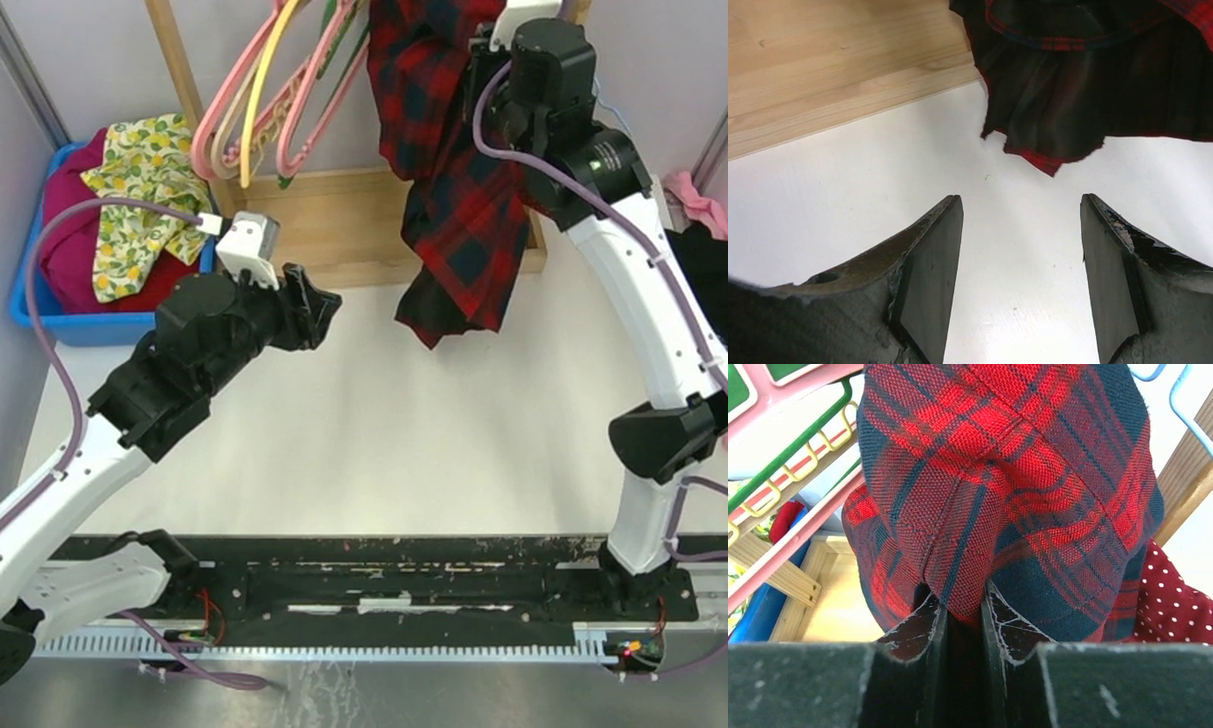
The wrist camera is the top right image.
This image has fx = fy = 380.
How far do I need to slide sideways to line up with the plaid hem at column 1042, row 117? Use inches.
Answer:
0.7 inches to the right.
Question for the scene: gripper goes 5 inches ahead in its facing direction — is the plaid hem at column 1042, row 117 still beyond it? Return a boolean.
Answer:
True
